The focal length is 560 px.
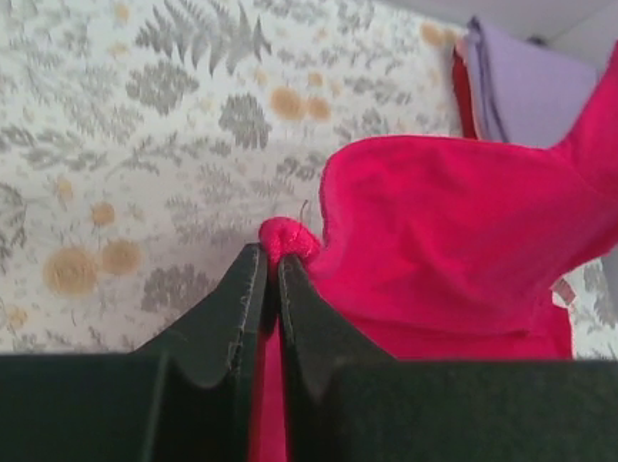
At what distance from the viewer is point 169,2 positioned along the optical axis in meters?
0.553

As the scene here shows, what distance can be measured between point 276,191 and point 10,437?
53.3cm

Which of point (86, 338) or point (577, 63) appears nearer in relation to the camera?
point (86, 338)

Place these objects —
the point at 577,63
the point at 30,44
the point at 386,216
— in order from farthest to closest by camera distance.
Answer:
the point at 577,63 → the point at 30,44 → the point at 386,216

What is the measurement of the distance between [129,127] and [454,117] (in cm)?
43.8

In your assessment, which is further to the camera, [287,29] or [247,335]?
[287,29]

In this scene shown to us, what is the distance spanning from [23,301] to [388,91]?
0.478 meters

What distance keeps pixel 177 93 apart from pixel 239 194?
4.54 inches

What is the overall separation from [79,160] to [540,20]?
2.483 feet

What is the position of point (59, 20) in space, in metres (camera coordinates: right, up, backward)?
(-0.228, 0.192, -0.484)

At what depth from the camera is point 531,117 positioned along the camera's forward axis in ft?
2.364

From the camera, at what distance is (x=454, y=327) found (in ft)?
1.119

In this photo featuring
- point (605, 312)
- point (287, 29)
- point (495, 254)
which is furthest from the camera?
point (605, 312)

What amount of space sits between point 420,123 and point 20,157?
46.7 cm

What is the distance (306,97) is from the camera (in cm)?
61.6

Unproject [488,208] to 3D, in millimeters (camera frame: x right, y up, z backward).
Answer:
(101, 13, -323)

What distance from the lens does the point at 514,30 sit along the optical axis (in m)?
0.905

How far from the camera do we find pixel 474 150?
0.305 m

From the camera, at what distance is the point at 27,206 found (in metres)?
0.429

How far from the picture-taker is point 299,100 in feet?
1.999

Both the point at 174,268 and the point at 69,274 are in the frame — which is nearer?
the point at 69,274

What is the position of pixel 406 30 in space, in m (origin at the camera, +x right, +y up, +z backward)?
(0.131, 0.270, -0.745)

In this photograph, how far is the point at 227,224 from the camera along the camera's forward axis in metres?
0.521
